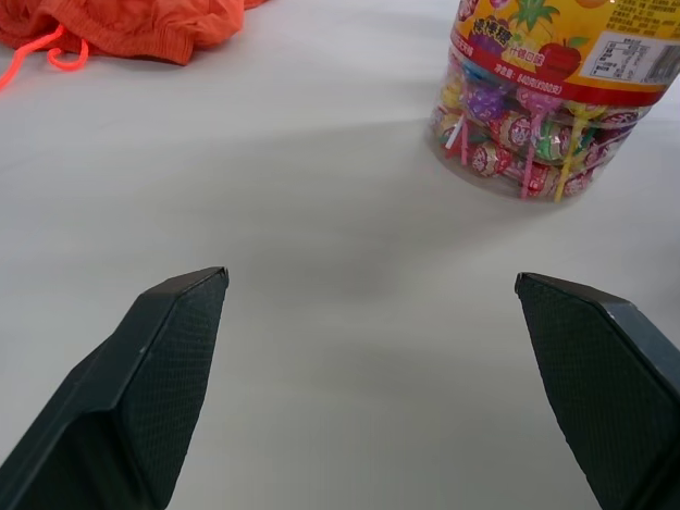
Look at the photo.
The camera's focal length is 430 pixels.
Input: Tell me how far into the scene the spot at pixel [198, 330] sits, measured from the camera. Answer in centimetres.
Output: 8 centimeters
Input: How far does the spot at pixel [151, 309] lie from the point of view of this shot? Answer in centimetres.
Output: 7 centimeters
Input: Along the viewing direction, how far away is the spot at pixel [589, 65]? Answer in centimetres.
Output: 21 centimeters
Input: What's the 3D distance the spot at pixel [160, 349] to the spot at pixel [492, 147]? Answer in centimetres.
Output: 24 centimeters
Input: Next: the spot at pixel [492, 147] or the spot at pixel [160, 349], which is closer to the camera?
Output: the spot at pixel [160, 349]
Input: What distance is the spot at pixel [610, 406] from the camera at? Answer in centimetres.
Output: 7 centimeters
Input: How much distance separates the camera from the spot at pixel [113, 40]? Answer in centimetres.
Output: 33 centimeters
